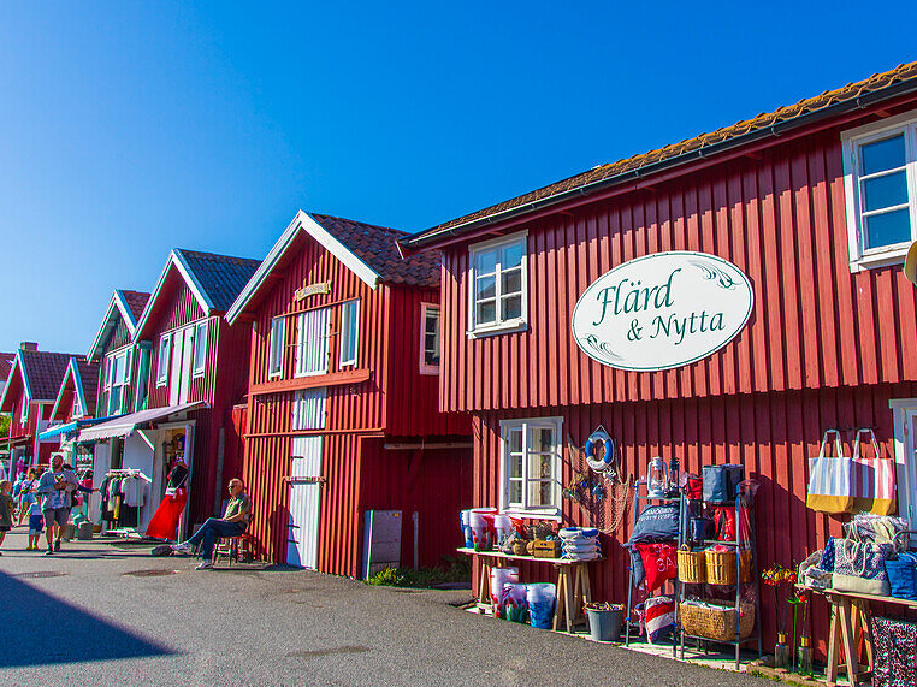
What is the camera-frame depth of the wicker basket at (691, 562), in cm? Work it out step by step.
Edges: (683, 546), (683, 582)
True size across the line of sight ≈ 36.8 cm
Size in pixels = 582 - 546 = 36 px
Focal length ≈ 880 px
Depth = focal length · true size / size in pixels = 880 · 36.8 / 36 = 899.6 cm
